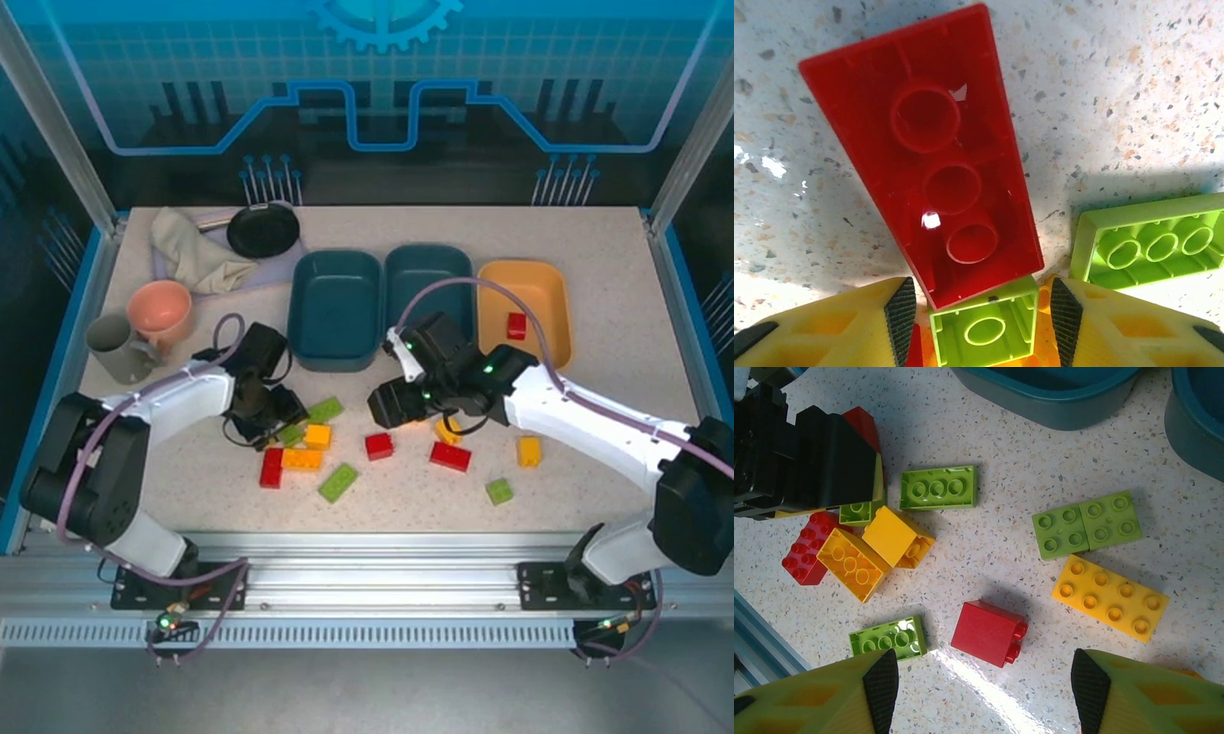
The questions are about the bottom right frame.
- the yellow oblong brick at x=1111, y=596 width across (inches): 1.2
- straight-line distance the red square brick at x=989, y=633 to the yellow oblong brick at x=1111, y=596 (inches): 3.2
